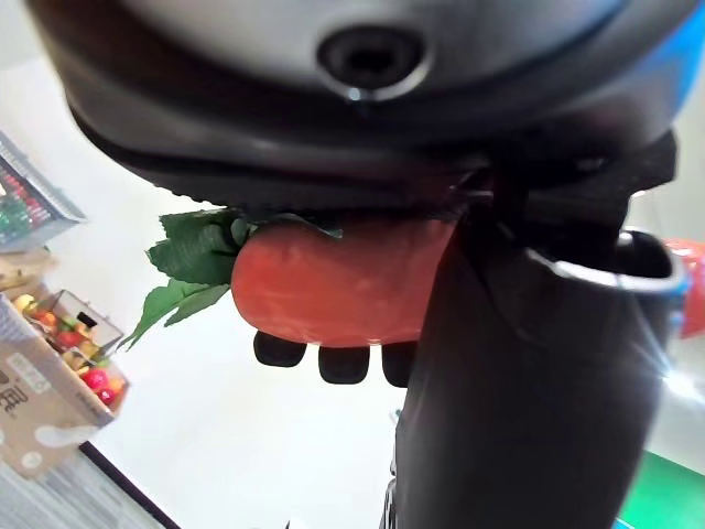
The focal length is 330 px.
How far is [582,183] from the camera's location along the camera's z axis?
0.175ft

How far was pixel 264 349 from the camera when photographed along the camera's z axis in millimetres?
116

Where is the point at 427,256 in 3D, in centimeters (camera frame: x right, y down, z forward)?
(1.6, -0.7, 8.7)

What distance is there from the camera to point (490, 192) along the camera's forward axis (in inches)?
2.38

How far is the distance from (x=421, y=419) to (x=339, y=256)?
0.151 feet

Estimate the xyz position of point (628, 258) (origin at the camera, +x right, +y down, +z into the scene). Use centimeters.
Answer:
(4.2, -0.4, 5.2)

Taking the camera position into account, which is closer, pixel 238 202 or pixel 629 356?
pixel 629 356

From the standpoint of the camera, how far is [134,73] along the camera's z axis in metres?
0.042

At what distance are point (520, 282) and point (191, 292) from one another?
0.352 feet

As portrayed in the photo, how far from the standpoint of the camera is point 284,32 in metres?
0.039

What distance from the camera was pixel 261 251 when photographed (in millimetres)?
92

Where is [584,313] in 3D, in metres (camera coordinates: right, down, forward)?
(0.028, 0.004, 0.042)

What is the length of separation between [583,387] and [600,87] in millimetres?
39

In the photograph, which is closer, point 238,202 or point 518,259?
point 518,259

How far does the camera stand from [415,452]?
0.207 feet

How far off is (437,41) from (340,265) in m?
0.057

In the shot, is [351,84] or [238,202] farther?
[238,202]

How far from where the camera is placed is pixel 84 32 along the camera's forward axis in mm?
37

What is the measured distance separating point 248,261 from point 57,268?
1.388m

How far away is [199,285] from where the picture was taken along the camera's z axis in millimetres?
112

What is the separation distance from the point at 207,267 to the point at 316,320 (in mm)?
42
